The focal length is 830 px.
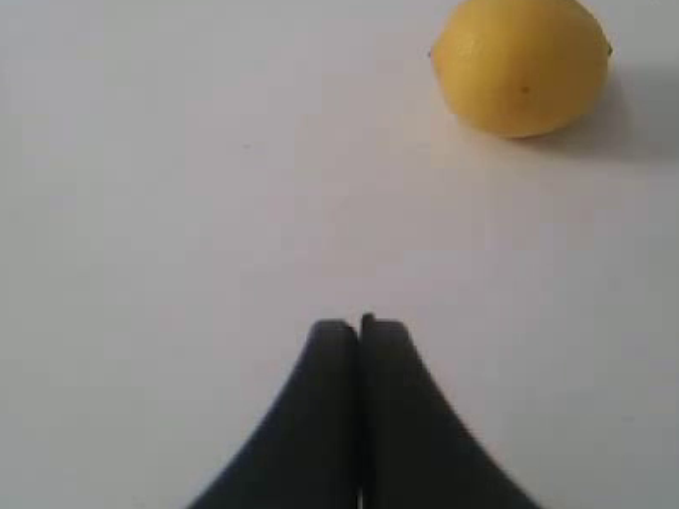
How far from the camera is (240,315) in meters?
0.270

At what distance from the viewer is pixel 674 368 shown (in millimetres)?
251

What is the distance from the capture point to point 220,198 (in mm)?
304

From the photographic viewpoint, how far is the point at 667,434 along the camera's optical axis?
0.238m

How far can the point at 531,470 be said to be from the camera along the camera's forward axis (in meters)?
0.233

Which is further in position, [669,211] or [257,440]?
[669,211]

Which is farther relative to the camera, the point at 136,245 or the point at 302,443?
the point at 136,245

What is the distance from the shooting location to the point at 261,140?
0.323m

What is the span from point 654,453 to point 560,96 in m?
0.120

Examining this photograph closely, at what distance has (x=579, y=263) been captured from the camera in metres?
0.278

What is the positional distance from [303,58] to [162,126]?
6.9cm

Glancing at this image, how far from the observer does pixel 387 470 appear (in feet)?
0.272

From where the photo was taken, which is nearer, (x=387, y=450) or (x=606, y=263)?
(x=387, y=450)

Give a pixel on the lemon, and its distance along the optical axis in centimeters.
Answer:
[519, 62], 27.5 centimeters

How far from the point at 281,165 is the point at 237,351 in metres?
0.082

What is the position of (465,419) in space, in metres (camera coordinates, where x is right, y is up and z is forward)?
(0.036, -0.046, 0.244)

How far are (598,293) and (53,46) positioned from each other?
0.255 m

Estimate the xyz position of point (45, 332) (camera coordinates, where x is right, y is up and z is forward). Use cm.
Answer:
(-9.2, -2.4, 26.8)
